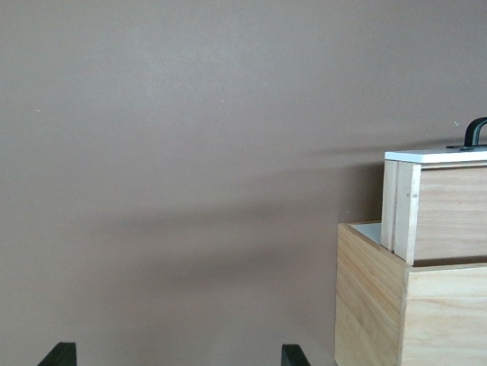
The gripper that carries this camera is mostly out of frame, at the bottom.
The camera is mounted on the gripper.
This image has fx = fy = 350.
1. How far is the box @ 434,215 from the end effector fingertips?
~0.394 metres.
